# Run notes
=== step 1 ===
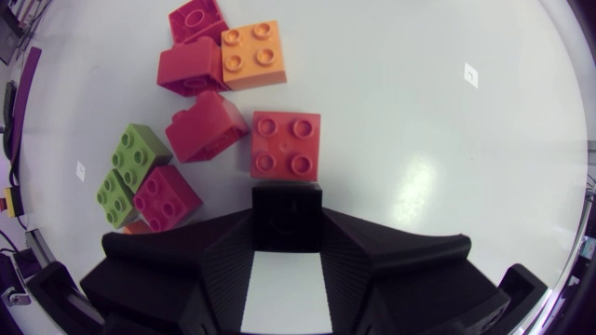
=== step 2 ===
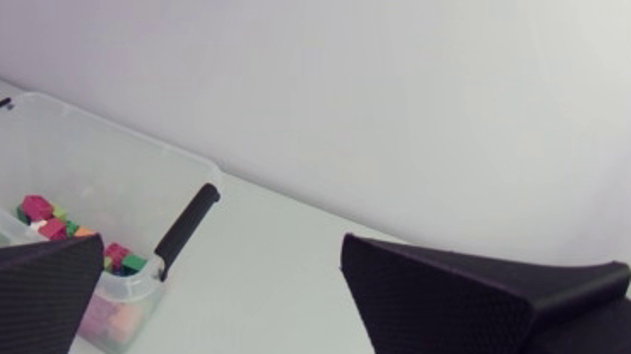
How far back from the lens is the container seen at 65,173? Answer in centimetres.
41.3
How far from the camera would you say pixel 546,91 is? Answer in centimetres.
54.4
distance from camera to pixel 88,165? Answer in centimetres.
40.4
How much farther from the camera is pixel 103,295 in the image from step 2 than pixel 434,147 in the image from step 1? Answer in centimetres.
12.7
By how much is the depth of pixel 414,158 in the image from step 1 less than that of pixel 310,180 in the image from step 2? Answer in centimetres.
58.1
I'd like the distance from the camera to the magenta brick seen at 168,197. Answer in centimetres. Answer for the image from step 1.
10.1
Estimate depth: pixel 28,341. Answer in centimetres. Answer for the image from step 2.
5.4
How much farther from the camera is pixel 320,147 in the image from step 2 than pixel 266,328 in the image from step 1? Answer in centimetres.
53.8
